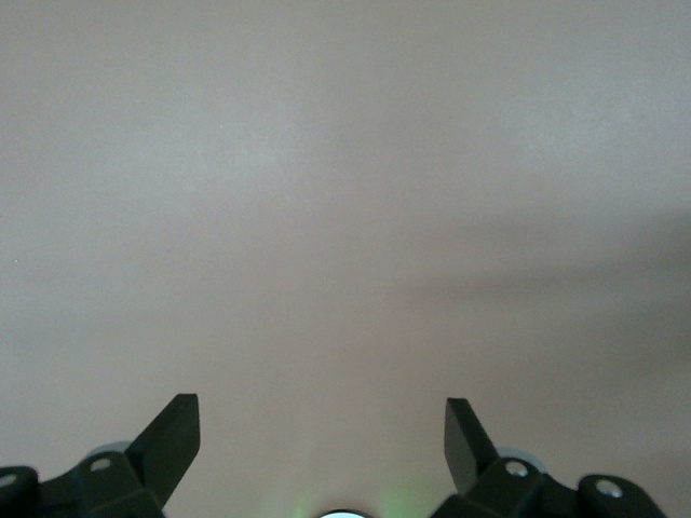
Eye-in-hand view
Q1. I wonder if pixel [233, 348] is further away from the camera than pixel [483, 85]. True or false?
A1. True.

Q2. Measure how far pixel [325, 161] and pixel [133, 430] are from each other.
A2. Straight line: 53.6 centimetres.

Q3. what is distance of pixel [622, 367] to the camera
A3. Approximately 62.9 centimetres.

Q4. Let me know the depth of pixel [325, 161].
A4. Maybe 59.0 centimetres.

Q5. How far is pixel [215, 300] from me, looking through this camera?
A5. About 63.6 centimetres from the camera.

Q6. Distance of pixel [265, 190] from the lens?
A6. It's 60.1 centimetres away.

Q7. What's the distance to pixel [133, 430] from the camera position?
A7. That's 68.3 centimetres.

